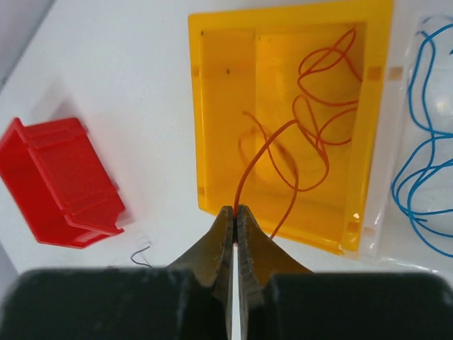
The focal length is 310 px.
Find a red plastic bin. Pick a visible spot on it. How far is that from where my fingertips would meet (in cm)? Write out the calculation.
Where the fingertips would meet: at (236, 209), depth ≈ 14.9 cm
Red plastic bin: at (43, 156), depth ≈ 35.9 cm
Ahead = object depth - fingertip depth = 35.9 - 14.9 = 21.0 cm
Right of the fingertips ≈ -23.0 cm
Down from the fingertips ≈ -3.7 cm
Distance = √(ahead² + right² + down²) = √(21.0² + (-23.0)² + (-3.7)²) = 31.4 cm
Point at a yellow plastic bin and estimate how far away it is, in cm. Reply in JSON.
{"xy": [252, 45], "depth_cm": 25.3}
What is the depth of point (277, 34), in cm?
24.4
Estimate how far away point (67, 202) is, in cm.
36.0
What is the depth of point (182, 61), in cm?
30.1
